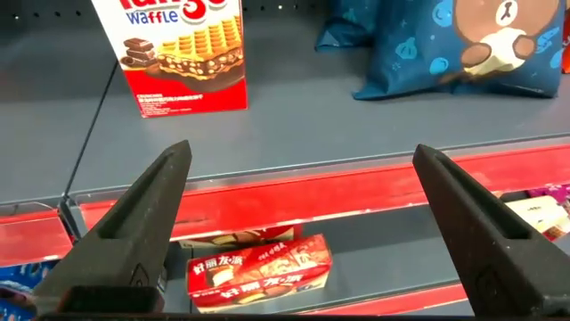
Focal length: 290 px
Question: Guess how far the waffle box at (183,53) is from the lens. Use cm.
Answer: Estimated at 23.4 centimetres.

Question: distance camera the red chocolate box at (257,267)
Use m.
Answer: 0.480 metres.

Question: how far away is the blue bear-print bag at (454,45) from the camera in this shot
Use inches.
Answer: Maybe 9.7 inches.

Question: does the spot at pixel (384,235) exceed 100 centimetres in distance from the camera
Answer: No

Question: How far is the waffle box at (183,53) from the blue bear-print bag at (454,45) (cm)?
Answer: It comes to 22.4 centimetres.

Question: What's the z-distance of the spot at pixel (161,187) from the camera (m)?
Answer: Its depth is about 0.093 metres.

